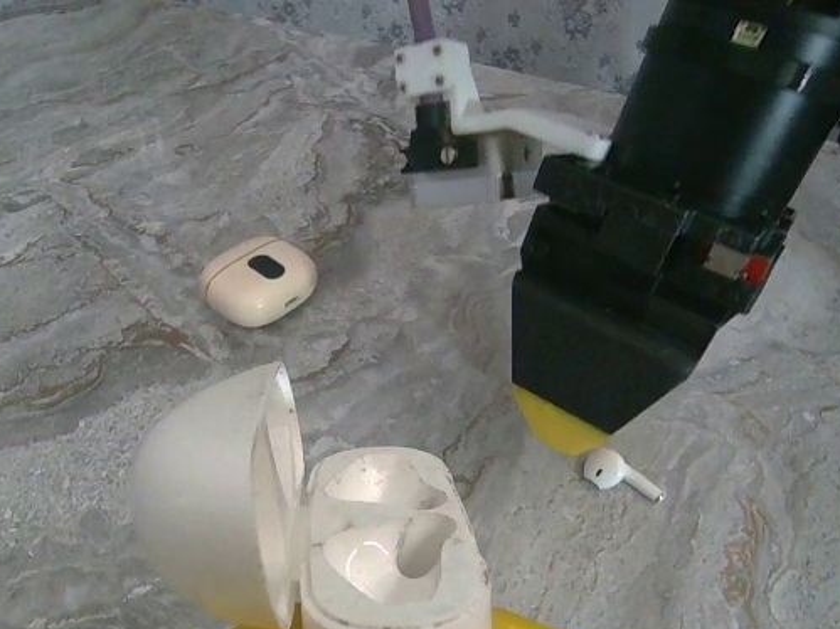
What would you say the width of the lid near (217, 471) is in m?
Answer: 0.017m
Which has the lower depth value, the lid near (217, 471) or the white earbud near (606, 470)?
A) the lid
B) the white earbud
Answer: A) the lid
